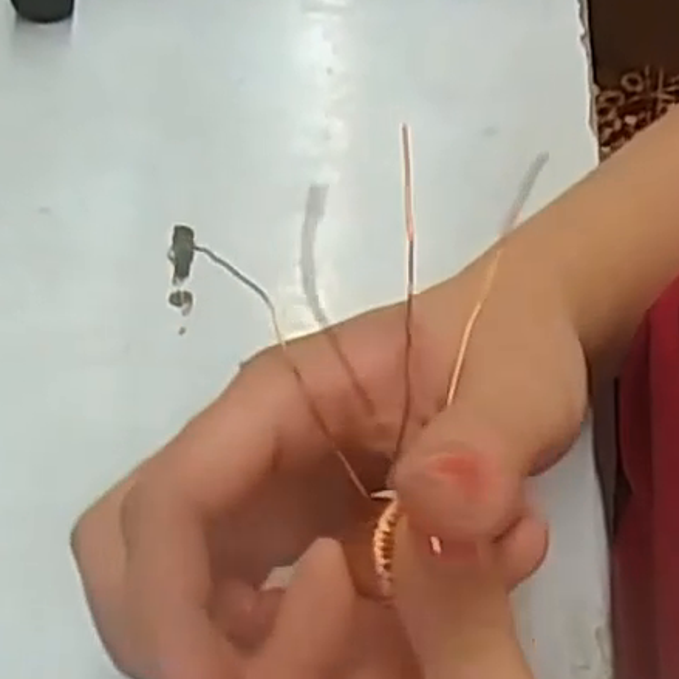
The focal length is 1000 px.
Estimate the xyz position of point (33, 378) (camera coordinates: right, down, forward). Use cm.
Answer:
(-10.3, 1.3, 33.1)

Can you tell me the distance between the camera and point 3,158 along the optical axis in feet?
1.184

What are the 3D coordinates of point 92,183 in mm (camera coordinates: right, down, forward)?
(-89, -56, 360)

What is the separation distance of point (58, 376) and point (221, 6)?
164 millimetres

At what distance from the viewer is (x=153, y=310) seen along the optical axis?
34.2 cm

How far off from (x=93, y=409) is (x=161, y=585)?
0.162 m

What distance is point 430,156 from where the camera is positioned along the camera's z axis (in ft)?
1.196

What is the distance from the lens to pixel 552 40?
393 millimetres

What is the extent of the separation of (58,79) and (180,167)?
6.1 centimetres

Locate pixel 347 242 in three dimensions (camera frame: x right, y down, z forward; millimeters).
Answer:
(2, -33, 349)

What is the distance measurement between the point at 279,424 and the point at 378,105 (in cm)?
20.6

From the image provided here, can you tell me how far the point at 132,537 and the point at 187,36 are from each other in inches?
10.07

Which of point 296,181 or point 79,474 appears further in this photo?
point 296,181

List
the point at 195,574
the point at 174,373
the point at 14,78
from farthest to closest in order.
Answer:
the point at 14,78 → the point at 174,373 → the point at 195,574

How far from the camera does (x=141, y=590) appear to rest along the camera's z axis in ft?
0.602

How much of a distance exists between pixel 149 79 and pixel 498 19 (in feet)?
0.449

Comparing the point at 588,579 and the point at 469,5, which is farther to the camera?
the point at 469,5

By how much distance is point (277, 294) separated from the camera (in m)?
0.346

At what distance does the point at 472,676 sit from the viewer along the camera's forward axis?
17.2 cm

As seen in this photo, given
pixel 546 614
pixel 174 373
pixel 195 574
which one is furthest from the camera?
pixel 174 373

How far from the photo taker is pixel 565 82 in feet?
1.257

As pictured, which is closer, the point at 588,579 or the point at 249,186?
the point at 588,579

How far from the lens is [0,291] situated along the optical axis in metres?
0.338
